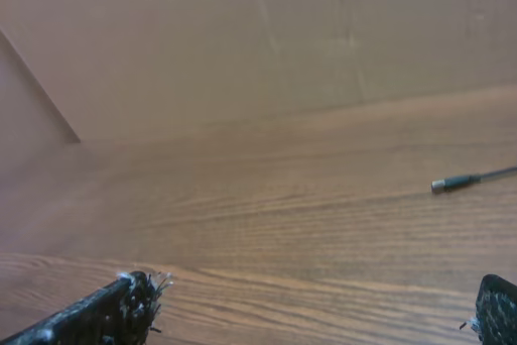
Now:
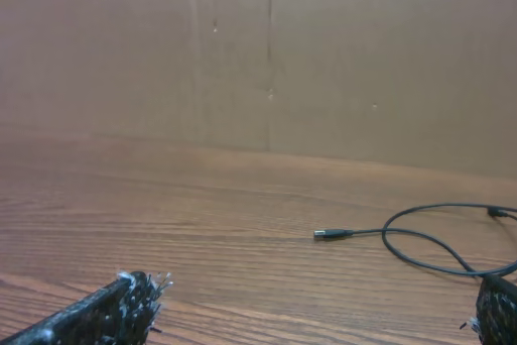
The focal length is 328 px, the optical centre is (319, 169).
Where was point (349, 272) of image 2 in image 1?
[485, 227]
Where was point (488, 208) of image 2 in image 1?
out of view
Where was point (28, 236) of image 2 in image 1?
[166, 229]
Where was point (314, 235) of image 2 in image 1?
[432, 188]
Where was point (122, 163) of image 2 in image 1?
[227, 148]
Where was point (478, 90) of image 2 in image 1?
out of view
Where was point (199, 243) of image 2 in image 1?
[308, 215]
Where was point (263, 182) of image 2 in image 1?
[362, 138]
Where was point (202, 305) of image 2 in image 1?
[321, 281]
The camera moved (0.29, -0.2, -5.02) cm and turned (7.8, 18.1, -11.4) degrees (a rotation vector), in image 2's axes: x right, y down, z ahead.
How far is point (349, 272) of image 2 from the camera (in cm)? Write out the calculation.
Match in image 1: (485, 227)
Lens distortion: small
Corrected for the turn = (485, 227) rotated by (-7.8, -18.1, 11.4) degrees = (356, 287)
Shift in y = 287 - 272 = 15 px
Pixels from centre = 287 - 169 = 118 px
Depth = (focal length * move down - pixels from centre * move ahead) / shift = (328 * (-0.2) - 118 * (-5.02)) / 15 = (-65.6 - (-592.36)) / 15 = 526.76 / 15 = 35.1 cm
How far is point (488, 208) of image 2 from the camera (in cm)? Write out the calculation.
Match in image 1: out of view, so can't triangulate
Depth by eye: about 49.1 cm
